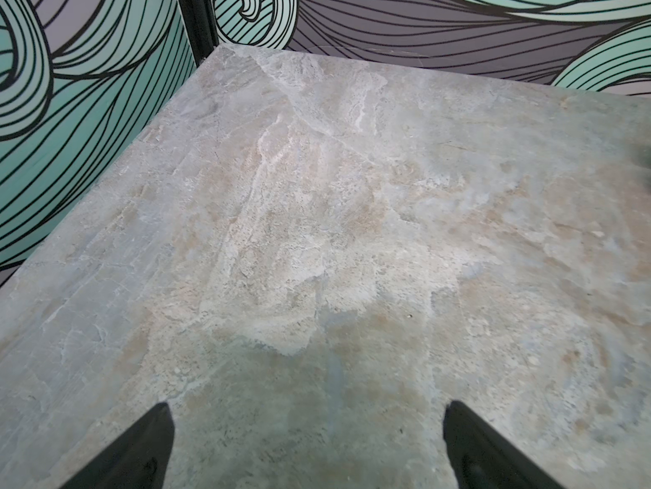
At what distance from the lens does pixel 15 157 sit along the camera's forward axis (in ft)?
0.68

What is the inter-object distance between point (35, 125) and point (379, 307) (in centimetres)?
30.2

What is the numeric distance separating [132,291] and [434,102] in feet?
1.07

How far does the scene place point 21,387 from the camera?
0.14 metres

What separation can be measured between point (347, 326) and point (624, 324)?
0.17m

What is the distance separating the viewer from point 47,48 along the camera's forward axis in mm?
218

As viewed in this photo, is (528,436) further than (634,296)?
No

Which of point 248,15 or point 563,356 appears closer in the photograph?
point 563,356

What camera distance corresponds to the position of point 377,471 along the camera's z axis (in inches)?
5.14

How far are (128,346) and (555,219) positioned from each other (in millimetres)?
307

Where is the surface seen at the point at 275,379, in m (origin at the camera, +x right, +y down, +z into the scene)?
(-0.027, 0.068, 0.149)

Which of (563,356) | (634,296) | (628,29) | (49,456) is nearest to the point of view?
(49,456)

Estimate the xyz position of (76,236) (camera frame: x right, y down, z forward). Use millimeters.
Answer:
(-179, -5, 190)

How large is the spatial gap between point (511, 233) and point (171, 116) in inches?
12.52

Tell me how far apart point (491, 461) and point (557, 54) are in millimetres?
438

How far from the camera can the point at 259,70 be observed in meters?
0.34

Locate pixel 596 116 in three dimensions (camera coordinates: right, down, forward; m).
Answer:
(0.278, -0.123, 0.315)

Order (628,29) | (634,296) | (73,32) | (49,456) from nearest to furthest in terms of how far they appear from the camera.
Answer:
(49,456) < (634,296) < (73,32) < (628,29)

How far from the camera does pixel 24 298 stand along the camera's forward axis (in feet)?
0.53

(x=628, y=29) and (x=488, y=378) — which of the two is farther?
(x=628, y=29)

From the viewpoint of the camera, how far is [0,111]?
0.20 m

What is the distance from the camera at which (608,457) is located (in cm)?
14.2

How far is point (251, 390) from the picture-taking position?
14.5cm
